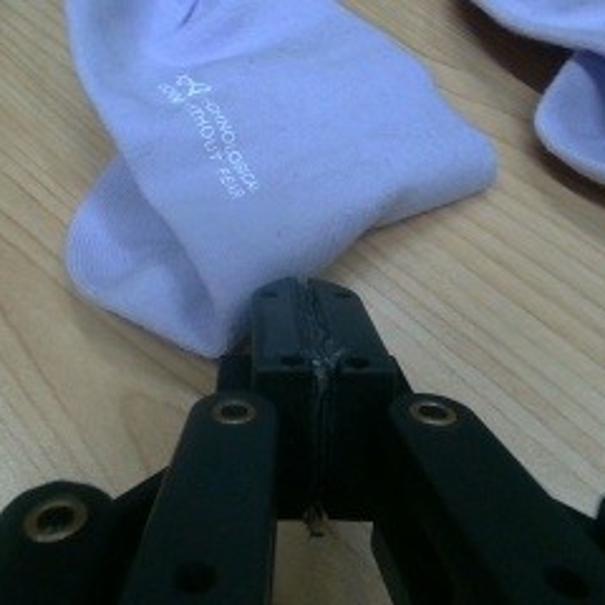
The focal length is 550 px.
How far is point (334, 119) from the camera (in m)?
0.13
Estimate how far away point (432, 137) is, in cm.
13.0
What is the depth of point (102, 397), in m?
0.11
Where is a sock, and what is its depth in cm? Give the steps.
Position in the image: (293, 139)
Opposite edges: (99, 178), (492, 178)
Apparent span = 492 − 99 = 393 px
Physical span ≈ 9.5 cm
Distance = focal length × physical span / apparent span = 550 × 9.5 / 393 = 13.3 cm
